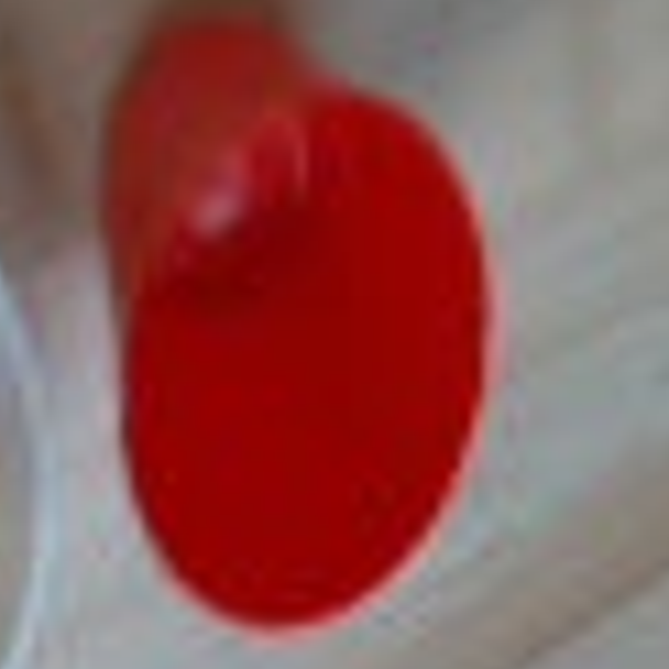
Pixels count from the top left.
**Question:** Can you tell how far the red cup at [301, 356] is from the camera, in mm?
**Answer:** approx. 317mm

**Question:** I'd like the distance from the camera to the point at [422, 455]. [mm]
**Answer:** approx. 292mm

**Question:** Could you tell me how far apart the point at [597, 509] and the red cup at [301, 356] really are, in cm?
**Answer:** approx. 11.2cm

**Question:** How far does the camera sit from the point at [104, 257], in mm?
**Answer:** approx. 291mm

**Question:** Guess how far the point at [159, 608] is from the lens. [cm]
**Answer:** approx. 34.4cm

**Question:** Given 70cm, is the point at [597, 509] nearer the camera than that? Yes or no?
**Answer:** yes

